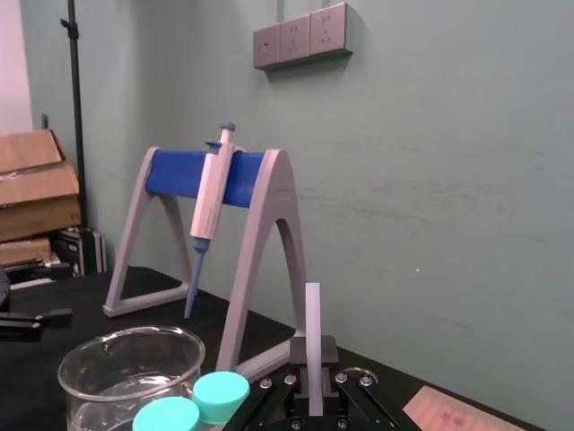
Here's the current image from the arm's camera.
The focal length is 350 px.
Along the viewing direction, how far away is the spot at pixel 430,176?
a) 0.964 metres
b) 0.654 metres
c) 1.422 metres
b
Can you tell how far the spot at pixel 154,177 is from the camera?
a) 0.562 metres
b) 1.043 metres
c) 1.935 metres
a
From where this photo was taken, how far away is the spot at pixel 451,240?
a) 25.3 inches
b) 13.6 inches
a
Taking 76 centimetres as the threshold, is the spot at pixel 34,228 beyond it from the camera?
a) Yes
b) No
a
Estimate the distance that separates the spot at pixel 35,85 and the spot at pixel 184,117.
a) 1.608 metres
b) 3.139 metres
a
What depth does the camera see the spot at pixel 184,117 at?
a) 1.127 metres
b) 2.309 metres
a
